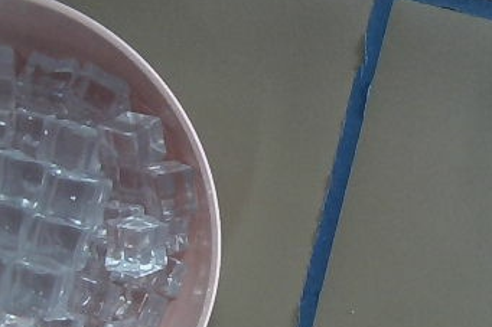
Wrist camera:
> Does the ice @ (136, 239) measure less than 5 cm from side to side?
yep
